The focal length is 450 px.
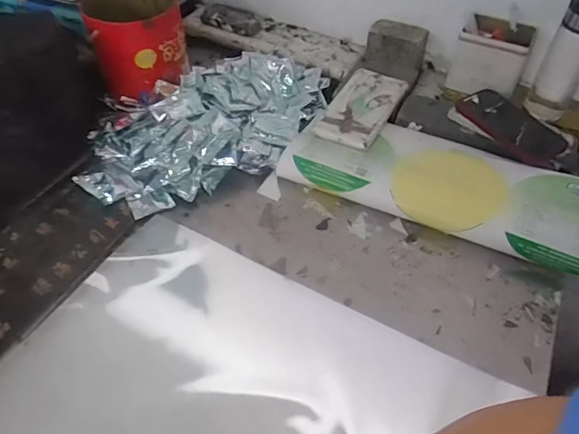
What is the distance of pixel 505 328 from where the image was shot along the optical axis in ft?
1.844

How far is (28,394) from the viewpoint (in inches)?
19.89

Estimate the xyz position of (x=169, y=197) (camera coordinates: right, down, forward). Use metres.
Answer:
(-0.183, -0.031, 0.689)

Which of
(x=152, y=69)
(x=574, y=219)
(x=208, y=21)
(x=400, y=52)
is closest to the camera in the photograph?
(x=574, y=219)

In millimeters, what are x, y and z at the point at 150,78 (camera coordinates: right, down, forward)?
(-242, -242, 778)

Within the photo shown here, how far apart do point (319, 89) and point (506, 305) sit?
0.512m

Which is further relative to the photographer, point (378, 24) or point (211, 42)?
point (211, 42)

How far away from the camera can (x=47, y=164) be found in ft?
2.181

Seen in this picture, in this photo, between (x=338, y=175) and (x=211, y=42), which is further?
(x=211, y=42)

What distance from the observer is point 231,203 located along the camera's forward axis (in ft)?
2.297

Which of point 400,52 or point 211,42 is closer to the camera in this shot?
point 400,52

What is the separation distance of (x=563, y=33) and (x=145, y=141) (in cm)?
69.3

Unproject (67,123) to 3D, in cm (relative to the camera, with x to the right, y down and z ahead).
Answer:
(-33.3, -14.2, 67.5)

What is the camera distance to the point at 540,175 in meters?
0.651

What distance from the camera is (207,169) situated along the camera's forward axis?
723mm

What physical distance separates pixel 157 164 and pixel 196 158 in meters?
0.060

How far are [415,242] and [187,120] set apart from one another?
399 millimetres

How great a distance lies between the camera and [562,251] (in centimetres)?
58.6

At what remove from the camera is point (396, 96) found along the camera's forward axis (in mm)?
789

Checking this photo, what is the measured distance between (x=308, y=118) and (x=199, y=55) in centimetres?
38.7

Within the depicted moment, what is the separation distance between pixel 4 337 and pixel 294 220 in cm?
39.2

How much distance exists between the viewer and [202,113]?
0.721 m

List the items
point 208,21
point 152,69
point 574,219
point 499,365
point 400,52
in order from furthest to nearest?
point 208,21, point 400,52, point 152,69, point 574,219, point 499,365
